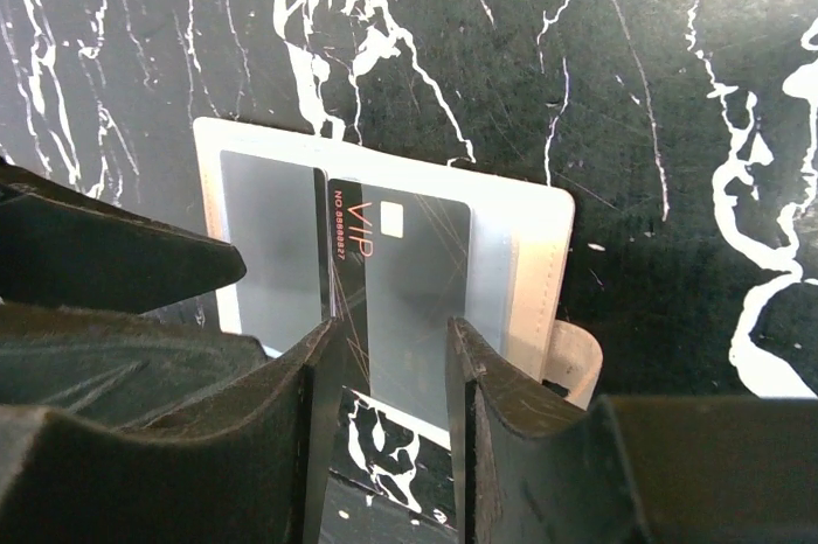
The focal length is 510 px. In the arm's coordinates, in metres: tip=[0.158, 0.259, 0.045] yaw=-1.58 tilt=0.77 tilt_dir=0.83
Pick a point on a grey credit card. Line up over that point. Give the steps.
Grey credit card: pixel (397, 231)
Going straight down, the gripper lands at: (440, 296)
Gap right in the image ≈ -0.017 m
Gap up in the image ≈ 0.019 m
Image right, in the arm's axes = (cos(yaw), sin(yaw)) = (cos(-1.58), sin(-1.58)) = (-0.009, -1.000)
Image up, in the arm's axes = (-sin(yaw), cos(yaw)) = (1.000, -0.009)
Move = gap right × image right + gap up × image up = -0.017 × (-0.009, -1.000) + 0.019 × (1.000, -0.009) = (0.019, 0.017) m
Goal = tip + move = (0.158, 0.259) + (0.019, 0.017) = (0.177, 0.276) m
Distance to move = √(0.019² + 0.017²) = 0.025 m
Lined up to begin with (within 0.02 m)? 0.025 ≥ 0.02, so no
